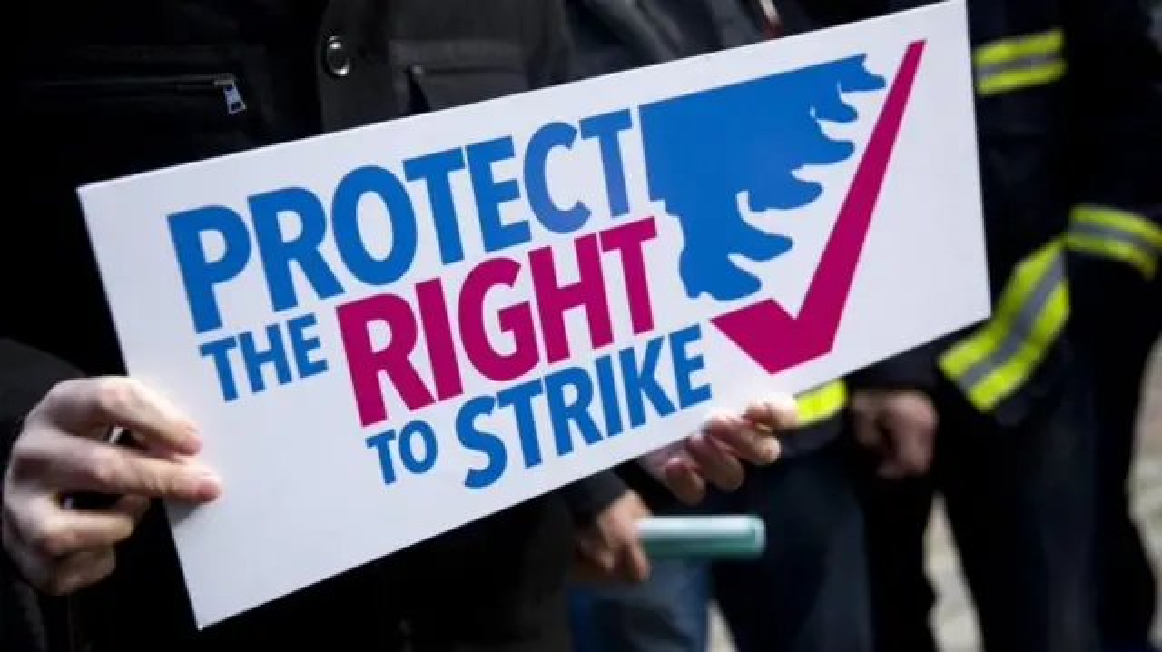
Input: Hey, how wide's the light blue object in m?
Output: About 0.03 m.
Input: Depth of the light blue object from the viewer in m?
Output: About 2.00 m.
